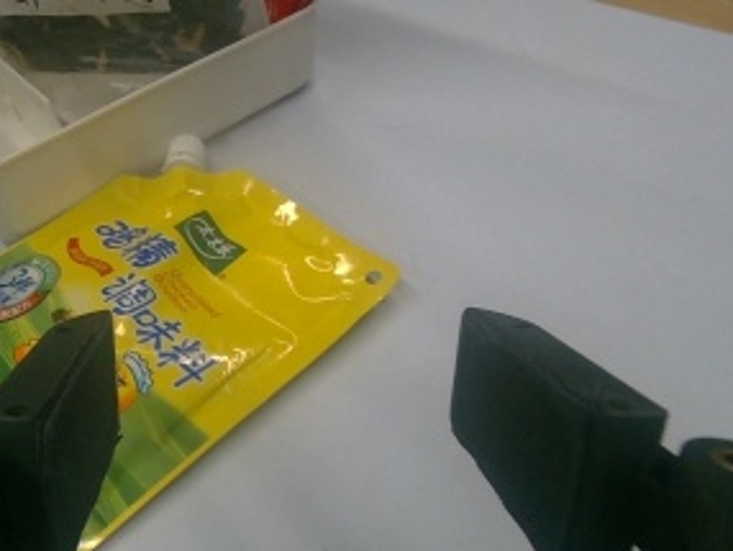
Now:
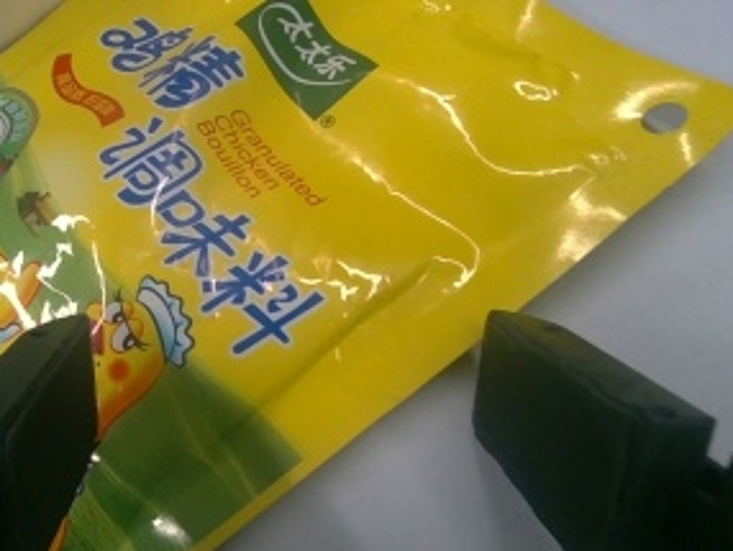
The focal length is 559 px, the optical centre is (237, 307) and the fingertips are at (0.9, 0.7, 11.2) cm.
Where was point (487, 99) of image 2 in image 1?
[300, 266]
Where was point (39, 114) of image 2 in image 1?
[61, 269]
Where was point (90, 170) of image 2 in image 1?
[95, 298]
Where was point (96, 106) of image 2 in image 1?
[95, 266]
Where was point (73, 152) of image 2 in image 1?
[84, 289]
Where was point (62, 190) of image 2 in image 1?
[79, 308]
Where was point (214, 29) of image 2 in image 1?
[161, 229]
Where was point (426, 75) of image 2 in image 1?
[272, 255]
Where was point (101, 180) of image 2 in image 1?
[101, 303]
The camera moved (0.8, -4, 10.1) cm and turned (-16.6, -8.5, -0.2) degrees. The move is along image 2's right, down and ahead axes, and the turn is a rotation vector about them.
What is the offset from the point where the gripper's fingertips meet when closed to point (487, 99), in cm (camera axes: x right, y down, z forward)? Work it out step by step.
Same point in image 1: (300, 266)
Lens distortion: small
With the camera's turn undone = (300, 266) rotated by (16.6, 8.5, 0.2) degrees = (394, 91)
Parallax in x = 394 - 487 = -93 px
Pixels from centre = 394 - 237 = 157 px
Depth = (focal length * move right - pixels from centre * move ahead) / parallax = (559 * 0.8 - 157 * 10.1) / (-93) = (447.2 - 1585.7) / (-93) = -1138.5 / (-93) = 12.2 cm
Right of the camera = (x - centre x) * depth / focal length = (487 - 237) * 12.2 / 559 = 5.5 cm
Down from the camera = (y - centre y) * depth / focal length = (99 - 307) * 12.2 / 559 = -4.5 cm
Offset = (right, down, depth) - fingertips = (5.5, -4.5, 12.2) - (0.9, 0.7, 11.2) = (4.6, -5.2, 1.0) cm
Between the fingers? no
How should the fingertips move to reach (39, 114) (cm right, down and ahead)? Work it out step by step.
Same point in image 1: (61, 269)
Lens distortion: small
With the camera's turn undone = (61, 269) rotated by (16.6, 8.5, 0.2) degrees = (141, 102)
Parallax in x = 141 - 39 = 102 px
Pixels from centre = 141 - 237 = -96 px
Depth = (focal length * move right - pixels from centre * move ahead) / parallax = (559 * 0.8 - (-96) * 10.1) / 102 = (447.2 - (-969.6)) / 102 = 1416.8 / 102 = 13.9 cm
Right of the camera = (x - centre x) * depth / focal length = (39 - 237) * 13.9 / 559 = -4.9 cm
Down from the camera = (y - centre y) * depth / focal length = (114 - 307) * 13.9 / 559 = -4.8 cm
Offset = (right, down, depth) - fingertips = (-4.9, -4.8, 13.9) - (0.9, 0.7, 11.2) = (-5.8, -5.5, 2.7) cm
Between the fingers? no
